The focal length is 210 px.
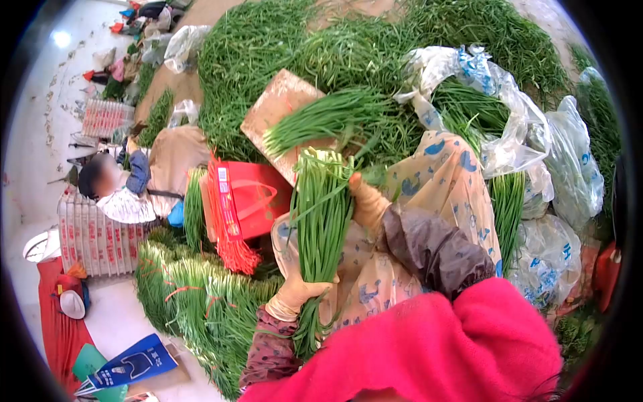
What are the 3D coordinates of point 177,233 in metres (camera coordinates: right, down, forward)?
(-0.971, 0.210, 1.191)

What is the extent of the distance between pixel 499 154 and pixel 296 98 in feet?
2.41

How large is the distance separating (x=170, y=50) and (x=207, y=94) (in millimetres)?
984

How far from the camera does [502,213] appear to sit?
442mm

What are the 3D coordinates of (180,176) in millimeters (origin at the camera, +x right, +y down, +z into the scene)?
(-780, -152, 990)

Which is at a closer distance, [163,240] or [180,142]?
[180,142]

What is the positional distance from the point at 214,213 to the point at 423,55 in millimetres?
966

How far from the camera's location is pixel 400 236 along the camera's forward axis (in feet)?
1.08

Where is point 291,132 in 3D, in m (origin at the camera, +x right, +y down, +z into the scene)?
(-0.080, -0.237, 0.654)

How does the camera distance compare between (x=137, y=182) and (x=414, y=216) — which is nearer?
(x=414, y=216)

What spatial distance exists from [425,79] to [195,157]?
1.19 meters

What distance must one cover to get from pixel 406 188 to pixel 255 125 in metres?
0.63

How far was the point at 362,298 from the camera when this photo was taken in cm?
32.1

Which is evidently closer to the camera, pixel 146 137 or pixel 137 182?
pixel 137 182

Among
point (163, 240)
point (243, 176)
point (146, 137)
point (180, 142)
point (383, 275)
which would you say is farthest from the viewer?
point (146, 137)

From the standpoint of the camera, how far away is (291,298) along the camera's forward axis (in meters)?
0.34

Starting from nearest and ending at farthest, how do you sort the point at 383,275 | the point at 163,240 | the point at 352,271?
the point at 383,275
the point at 352,271
the point at 163,240

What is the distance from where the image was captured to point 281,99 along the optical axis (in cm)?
71.3

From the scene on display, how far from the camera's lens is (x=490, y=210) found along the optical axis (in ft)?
1.13

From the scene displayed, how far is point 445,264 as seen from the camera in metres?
0.26

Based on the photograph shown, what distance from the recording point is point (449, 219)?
34.5cm

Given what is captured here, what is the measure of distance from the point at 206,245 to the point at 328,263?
817 millimetres

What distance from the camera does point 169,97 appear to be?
5.605ft
